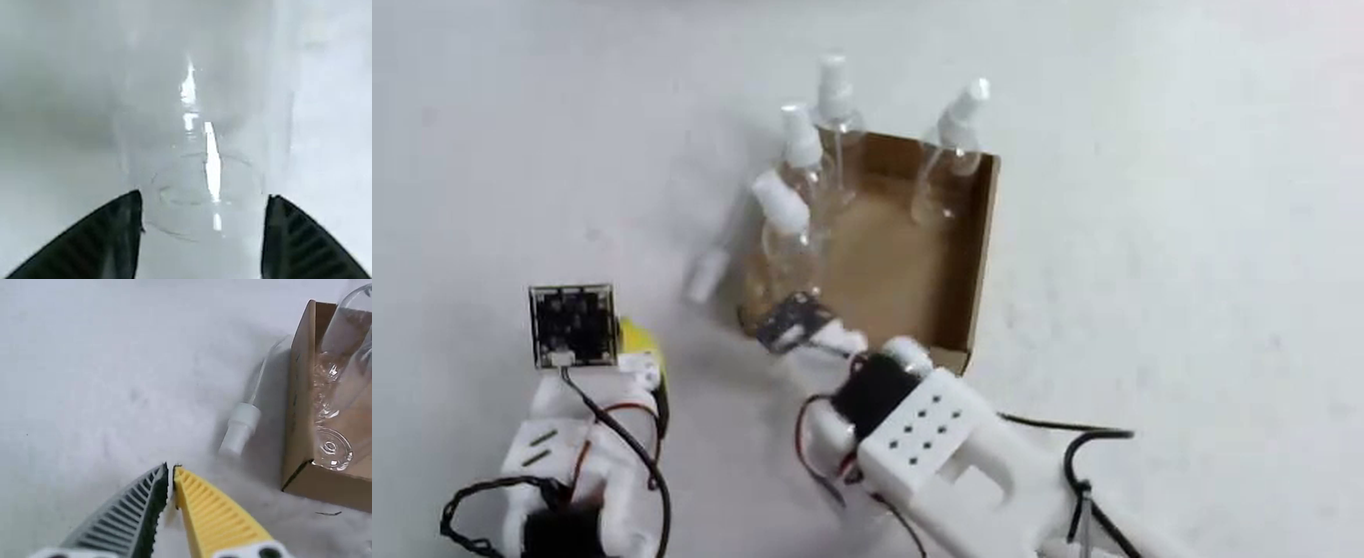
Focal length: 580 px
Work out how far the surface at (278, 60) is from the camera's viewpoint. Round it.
It's 15 centimeters away.

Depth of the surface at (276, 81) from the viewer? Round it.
The camera is 16 centimeters from the surface at (276, 81).

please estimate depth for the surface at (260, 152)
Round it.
17 centimeters from the camera.

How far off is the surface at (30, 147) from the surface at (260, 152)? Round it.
It's about 7 centimeters.

